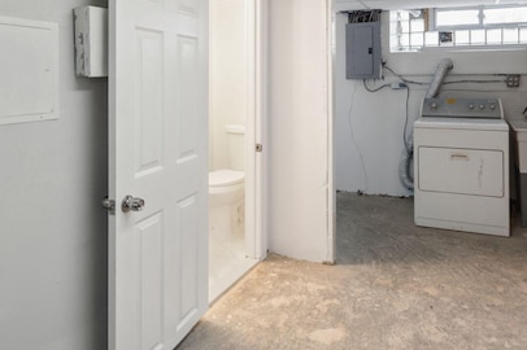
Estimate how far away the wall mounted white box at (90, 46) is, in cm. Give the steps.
Edges: (90, 5), (90, 78)
Physical size: about 26.7 cm
Size in the image = 78 - 5 = 73 px
Focal length: about 420 px
Distance = focal length * physical size / size in the image = 420 * 26.7 / 73 = 153.6 cm
